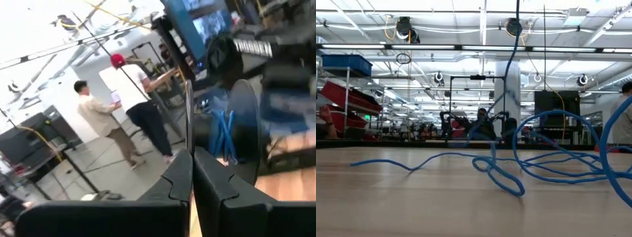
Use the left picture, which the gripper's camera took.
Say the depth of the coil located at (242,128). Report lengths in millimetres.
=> 131 millimetres
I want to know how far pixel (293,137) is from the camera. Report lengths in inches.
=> 27.4 inches
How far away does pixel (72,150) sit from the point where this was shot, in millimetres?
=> 2844 millimetres
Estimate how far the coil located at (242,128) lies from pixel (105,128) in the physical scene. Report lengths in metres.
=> 3.148 metres
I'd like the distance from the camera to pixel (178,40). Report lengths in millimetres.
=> 1004 millimetres
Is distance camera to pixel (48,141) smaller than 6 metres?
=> yes
